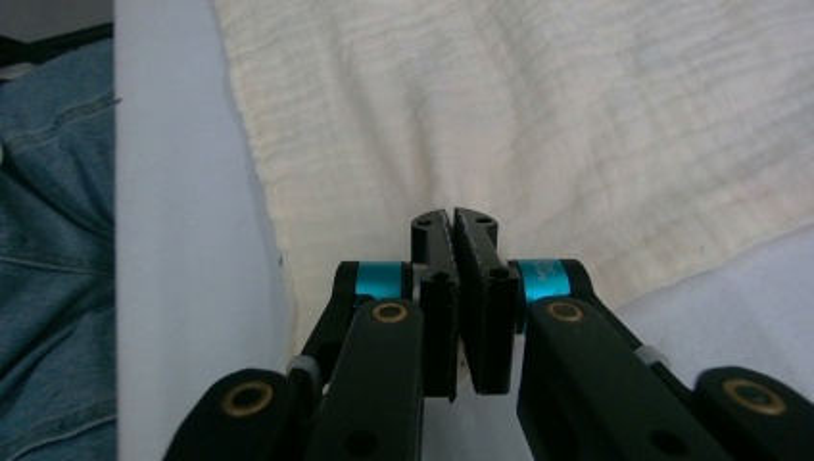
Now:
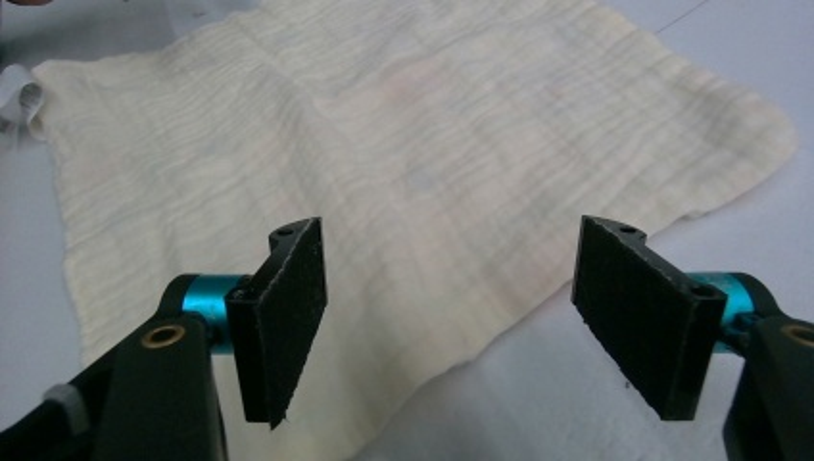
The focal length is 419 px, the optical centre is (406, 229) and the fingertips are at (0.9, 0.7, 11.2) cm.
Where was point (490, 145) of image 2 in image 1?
[750, 31]
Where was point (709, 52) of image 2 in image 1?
out of view
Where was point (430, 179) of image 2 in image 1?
[668, 58]
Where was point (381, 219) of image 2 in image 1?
[603, 93]
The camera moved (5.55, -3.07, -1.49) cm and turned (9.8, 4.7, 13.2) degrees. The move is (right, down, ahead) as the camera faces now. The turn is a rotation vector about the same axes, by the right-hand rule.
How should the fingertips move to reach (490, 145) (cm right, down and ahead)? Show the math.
Same point in image 1: (750, 31)
Lens distortion: small
With the camera's turn undone = (750, 31) rotated by (-9.8, -4.7, -13.2) degrees = (636, 61)
Disparity in x = 636 - 490 = 146 px
Pixels from centre = 636 - 406 = 230 px
Depth = (focal length * move right - pixels from centre * move ahead) / disparity = (419 * 5.55 - 230 * (-1.49)) / 146 = (2325.45 - (-342.7)) / 146 = 2668.15 / 146 = 18.3 cm
Right of the camera = (x - centre x) * depth / focal length = (490 - 406) * 18.3 / 419 = 3.7 cm
Down from the camera = (y - centre y) * depth / focal length = (145 - 229) * 18.3 / 419 = -3.7 cm
From the fingertips = (right, down, depth) - fingertips = (3.7, -3.7, 18.3) - (0.9, 0.7, 11.2) = (2.8, -4.4, 7.1) cm
Would the fingertips close on that exact spot? no
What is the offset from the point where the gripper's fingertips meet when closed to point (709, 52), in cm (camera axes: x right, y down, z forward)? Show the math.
Same point in image 1: out of view, so can't triangulate
Depth: about 19.5 cm
Right of the camera: about 14.3 cm
Down from the camera: about -8.3 cm
From the fingertips = (right, down, depth) - fingertips = (14.3, -8.3, 19.5) - (0.9, 0.7, 11.2) = (13.4, -9.0, 8.3) cm
Would the fingertips close on that exact spot? no
